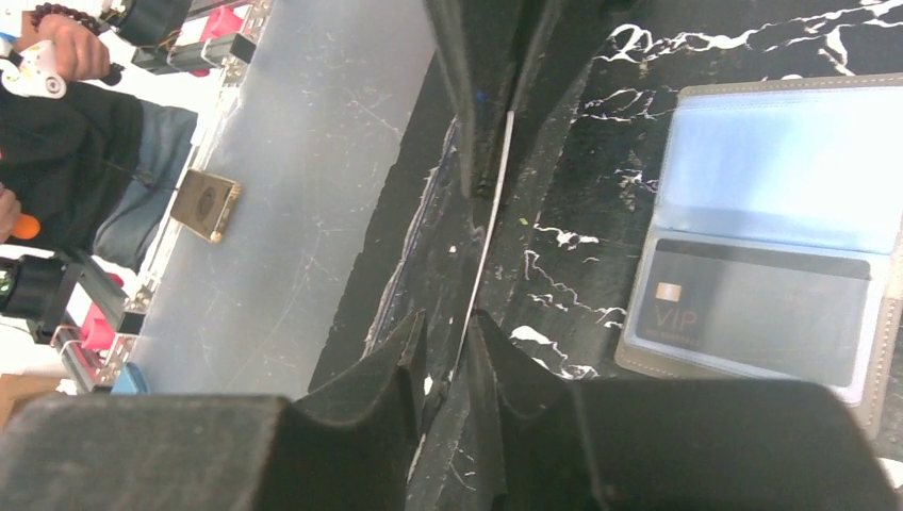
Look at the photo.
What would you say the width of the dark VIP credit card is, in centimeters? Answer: approx. 5.3 cm
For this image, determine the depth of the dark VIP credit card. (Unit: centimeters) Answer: approx. 20.5 cm
